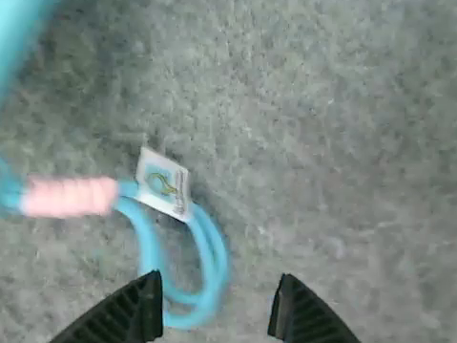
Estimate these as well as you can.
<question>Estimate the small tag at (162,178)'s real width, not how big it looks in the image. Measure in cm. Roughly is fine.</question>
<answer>Roughly 3 centimeters.</answer>
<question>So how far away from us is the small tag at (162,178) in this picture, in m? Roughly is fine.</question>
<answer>Close to 0.21 meters.</answer>
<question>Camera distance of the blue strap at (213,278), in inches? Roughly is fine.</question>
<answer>It's roughly 9 inches from the lens.</answer>
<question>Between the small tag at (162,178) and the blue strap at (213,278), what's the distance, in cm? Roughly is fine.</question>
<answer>6 centimeters or so.</answer>
